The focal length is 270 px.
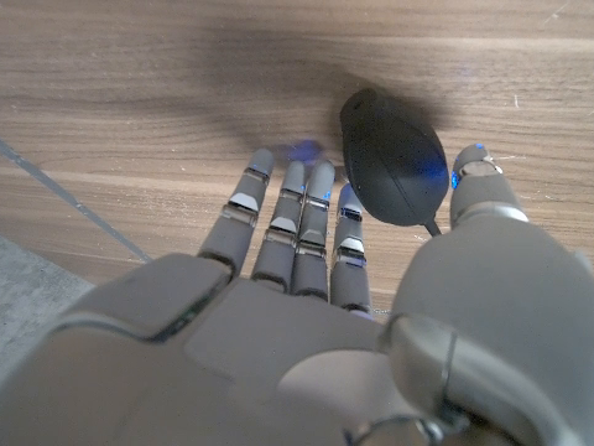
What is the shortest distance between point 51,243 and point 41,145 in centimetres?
25.0

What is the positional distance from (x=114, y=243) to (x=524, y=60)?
45.2 cm

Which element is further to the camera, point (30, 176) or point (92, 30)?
point (30, 176)

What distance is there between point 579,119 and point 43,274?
697 millimetres

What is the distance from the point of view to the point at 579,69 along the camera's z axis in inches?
4.27

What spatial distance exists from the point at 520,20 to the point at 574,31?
0.023m

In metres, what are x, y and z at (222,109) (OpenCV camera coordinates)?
(-0.044, -0.064, 0.182)

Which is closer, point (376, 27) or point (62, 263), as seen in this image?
point (376, 27)

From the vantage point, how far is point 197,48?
0.155 meters

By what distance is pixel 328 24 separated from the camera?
127mm

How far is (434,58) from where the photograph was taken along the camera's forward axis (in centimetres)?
12.4

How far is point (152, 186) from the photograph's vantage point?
0.885 feet

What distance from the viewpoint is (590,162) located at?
13.8 centimetres

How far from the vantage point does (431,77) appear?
5.14 inches

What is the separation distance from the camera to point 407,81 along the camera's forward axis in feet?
0.444

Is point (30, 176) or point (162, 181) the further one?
point (30, 176)

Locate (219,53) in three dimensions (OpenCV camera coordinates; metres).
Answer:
(-0.038, -0.081, 0.154)

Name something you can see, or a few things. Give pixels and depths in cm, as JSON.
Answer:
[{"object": "black air blower", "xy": [392, 157], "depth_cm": 11.9}]
